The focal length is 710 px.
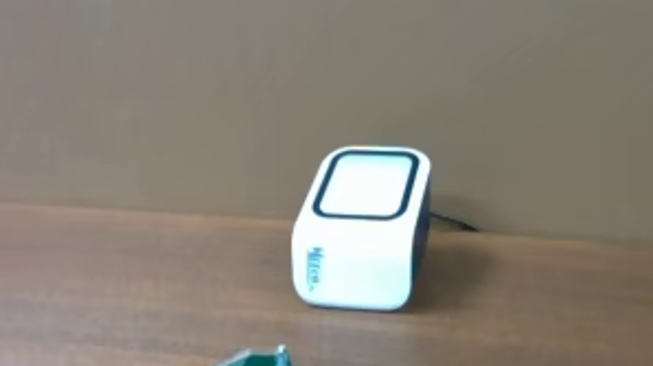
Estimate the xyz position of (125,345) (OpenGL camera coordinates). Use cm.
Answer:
(-13.5, -11.2, -50.8)

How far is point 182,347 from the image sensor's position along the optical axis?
0.496 m

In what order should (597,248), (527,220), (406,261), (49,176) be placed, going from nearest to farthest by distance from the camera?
(406,261)
(597,248)
(527,220)
(49,176)

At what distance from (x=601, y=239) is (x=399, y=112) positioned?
0.207 metres

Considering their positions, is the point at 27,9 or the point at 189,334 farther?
the point at 27,9

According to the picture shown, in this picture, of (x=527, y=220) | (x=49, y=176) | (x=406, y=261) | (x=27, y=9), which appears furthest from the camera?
(x=49, y=176)

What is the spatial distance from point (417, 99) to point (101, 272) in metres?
0.300

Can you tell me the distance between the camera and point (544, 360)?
433 millimetres

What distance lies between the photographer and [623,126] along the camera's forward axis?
1.817 ft

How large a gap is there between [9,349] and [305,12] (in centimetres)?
34.1

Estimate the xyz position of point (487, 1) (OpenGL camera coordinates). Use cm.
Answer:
(12.8, 14.3, -56.1)

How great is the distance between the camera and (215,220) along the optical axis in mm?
710

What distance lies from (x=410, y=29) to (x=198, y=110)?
0.218 m

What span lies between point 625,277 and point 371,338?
20.9cm

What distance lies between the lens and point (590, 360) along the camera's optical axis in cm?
42.7

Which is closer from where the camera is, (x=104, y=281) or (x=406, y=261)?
(x=406, y=261)

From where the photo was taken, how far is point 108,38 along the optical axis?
2.284ft

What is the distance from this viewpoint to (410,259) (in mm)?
496

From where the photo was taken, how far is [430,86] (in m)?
0.601

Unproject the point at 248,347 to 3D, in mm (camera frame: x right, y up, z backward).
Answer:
(-51, -111, -487)

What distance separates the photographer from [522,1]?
1.808 ft

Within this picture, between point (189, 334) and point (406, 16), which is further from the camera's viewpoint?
point (406, 16)

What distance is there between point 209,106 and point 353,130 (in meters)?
0.138
